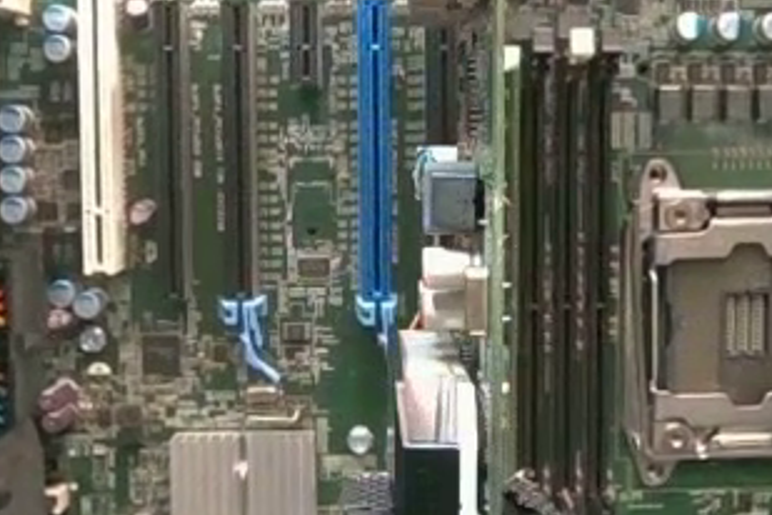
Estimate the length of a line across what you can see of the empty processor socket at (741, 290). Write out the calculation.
Actual size ≈ 8.5 cm
Edges: (740, 190), (744, 459)
Size in pixels = √((744 − 740)² + (459 − 190)²) = 269 px
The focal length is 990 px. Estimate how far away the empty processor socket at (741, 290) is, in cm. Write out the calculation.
Distance from the camera = focal length × actual size ÷ size in pixels = 990 × 8.5 ÷ 269 = 31.3 cm
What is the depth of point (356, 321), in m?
0.307
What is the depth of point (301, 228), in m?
0.305
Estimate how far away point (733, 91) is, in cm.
29.9
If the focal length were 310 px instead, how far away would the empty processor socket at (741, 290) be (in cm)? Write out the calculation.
Distance from the camera = focal length × actual size ÷ size in pixels = 310 × 8.5 ÷ 269 = 9.8 cm
